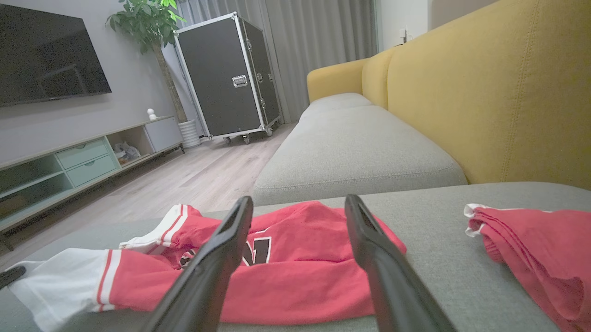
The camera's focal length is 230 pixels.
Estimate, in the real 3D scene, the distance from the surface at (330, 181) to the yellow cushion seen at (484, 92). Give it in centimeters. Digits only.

38.2

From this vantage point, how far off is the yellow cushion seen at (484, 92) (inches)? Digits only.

18.5

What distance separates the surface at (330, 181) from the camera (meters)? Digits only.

0.569

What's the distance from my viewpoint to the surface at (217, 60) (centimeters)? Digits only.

236.6

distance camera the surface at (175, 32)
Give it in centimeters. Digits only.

231.6

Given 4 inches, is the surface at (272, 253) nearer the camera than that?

no

